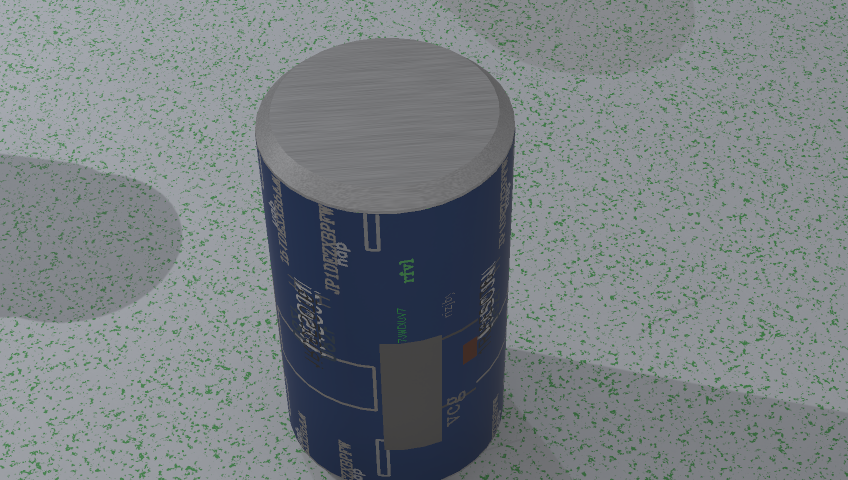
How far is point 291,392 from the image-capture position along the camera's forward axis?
1.422 ft

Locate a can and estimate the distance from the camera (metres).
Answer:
(390, 254), 0.366 metres

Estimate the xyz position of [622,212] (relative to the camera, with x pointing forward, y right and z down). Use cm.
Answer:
(52.3, 7.0, -1.0)

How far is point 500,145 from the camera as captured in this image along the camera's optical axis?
1.212ft

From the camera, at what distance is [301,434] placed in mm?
442

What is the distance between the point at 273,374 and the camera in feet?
1.55

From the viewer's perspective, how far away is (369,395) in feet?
1.33

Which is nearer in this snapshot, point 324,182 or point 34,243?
point 324,182

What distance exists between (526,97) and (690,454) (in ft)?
0.57

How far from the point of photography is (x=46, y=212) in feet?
1.73

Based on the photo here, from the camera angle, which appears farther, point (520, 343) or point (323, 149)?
point (520, 343)

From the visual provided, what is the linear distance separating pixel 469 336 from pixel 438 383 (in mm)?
17

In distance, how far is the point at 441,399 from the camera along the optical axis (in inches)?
16.21

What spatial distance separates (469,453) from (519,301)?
7.2cm

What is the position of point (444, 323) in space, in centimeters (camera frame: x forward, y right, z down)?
(39.0, 0.5, 2.2)

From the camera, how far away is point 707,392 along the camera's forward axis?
46.7cm

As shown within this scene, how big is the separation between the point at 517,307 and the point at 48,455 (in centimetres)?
15.6

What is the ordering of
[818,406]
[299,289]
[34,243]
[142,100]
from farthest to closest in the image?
[142,100], [34,243], [818,406], [299,289]
